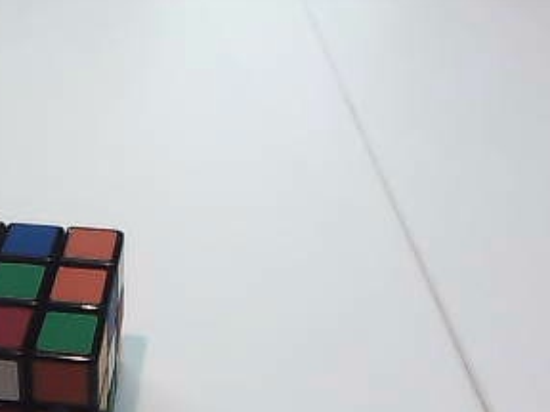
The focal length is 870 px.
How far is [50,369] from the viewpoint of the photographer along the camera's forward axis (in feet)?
0.765

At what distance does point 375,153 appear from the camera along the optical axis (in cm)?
43.8

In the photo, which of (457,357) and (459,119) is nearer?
(457,357)

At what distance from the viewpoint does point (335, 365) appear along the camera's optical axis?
0.319 meters

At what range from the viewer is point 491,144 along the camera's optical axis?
1.495 feet

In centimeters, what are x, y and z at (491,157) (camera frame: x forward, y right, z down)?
(44.5, 10.6, -2.5)

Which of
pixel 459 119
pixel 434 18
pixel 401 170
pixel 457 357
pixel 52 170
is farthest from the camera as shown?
pixel 434 18

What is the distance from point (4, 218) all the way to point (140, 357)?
98 millimetres

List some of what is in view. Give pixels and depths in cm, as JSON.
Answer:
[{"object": "cube", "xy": [14, 346], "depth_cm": 23.1}]

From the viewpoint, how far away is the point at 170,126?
439mm

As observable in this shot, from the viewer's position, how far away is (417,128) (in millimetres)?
461

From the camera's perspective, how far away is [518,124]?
0.475 m

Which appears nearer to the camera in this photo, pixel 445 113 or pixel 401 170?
pixel 401 170

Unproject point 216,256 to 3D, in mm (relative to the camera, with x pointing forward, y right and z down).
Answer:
(360, -24, 21)

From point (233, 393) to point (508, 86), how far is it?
0.286 metres

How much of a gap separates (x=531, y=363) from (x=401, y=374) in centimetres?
4.8

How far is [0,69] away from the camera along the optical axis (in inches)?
18.56
